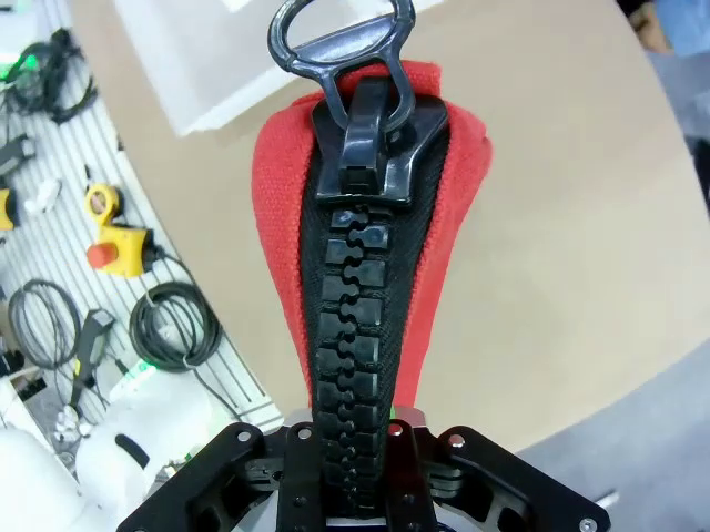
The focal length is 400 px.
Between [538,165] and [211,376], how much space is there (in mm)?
572

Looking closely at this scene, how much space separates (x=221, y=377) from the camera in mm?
630

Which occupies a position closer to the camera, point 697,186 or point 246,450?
point 246,450

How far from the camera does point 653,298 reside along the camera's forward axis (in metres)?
0.392

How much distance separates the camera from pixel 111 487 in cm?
38.9

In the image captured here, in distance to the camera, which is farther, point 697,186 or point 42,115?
point 42,115

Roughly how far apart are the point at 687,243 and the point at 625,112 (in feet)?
0.581

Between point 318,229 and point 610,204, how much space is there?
0.412 m

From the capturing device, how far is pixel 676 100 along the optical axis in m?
1.046

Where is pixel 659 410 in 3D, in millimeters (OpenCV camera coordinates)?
(1303, 588, 1310)

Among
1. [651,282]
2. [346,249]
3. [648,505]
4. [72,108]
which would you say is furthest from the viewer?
[648,505]

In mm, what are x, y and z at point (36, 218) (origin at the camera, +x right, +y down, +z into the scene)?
(-625, -107, 608)

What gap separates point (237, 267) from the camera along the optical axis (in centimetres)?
44.0

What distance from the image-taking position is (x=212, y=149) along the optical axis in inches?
16.14

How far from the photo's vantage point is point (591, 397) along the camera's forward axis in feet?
1.407

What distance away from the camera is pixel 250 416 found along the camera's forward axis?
64.3 cm

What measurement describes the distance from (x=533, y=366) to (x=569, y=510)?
0.396 metres

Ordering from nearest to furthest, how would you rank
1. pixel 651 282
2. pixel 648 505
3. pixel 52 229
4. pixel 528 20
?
pixel 528 20, pixel 651 282, pixel 52 229, pixel 648 505

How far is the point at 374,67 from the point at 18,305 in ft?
3.052

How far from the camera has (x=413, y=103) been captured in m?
0.084

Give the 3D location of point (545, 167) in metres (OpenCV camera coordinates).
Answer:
(0.195, -0.109, 0.375)

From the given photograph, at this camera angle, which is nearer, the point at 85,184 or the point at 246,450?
the point at 246,450

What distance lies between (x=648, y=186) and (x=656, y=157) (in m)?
0.036
